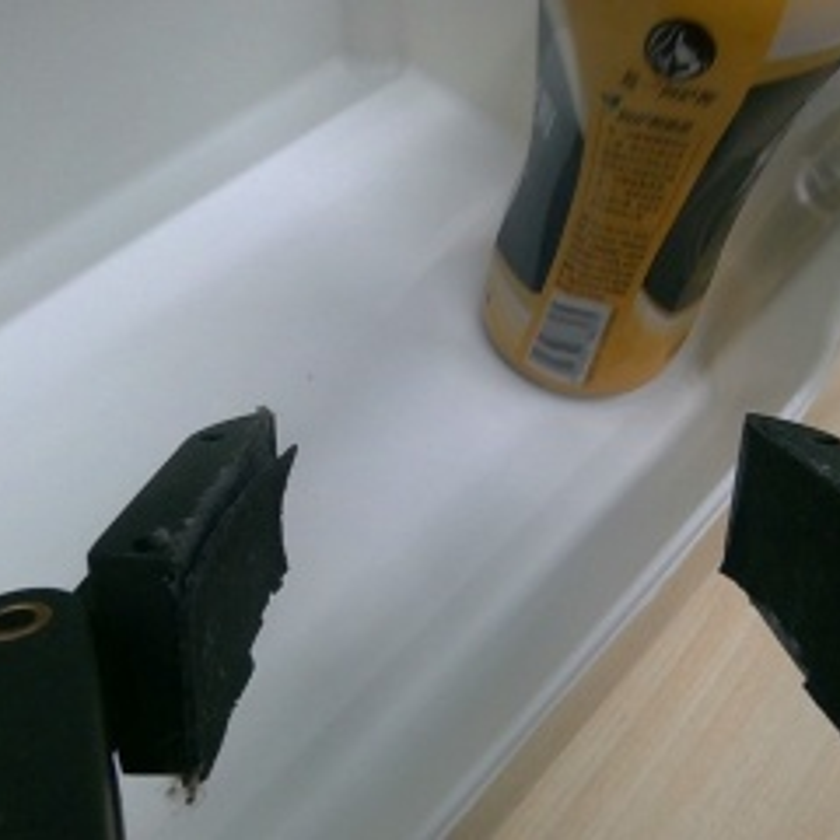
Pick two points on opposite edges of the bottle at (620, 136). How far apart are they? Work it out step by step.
True size ≈ 5.0 cm
Opposite edges: (538, 86), (741, 210)
Size in pixels = √((741 - 538)² + (210 - 86)²) = 238 px
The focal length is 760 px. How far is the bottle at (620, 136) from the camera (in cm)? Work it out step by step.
Distance = focal length × true size / size in pixels = 760 × 5.0 / 238 = 16.0 cm
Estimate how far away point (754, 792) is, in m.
0.177
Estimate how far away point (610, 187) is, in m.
0.153
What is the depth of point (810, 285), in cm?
18.1
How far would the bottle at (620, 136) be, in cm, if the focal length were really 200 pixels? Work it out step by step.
Distance = focal length × true size / size in pixels = 200 × 5.0 / 238 = 4.2 cm
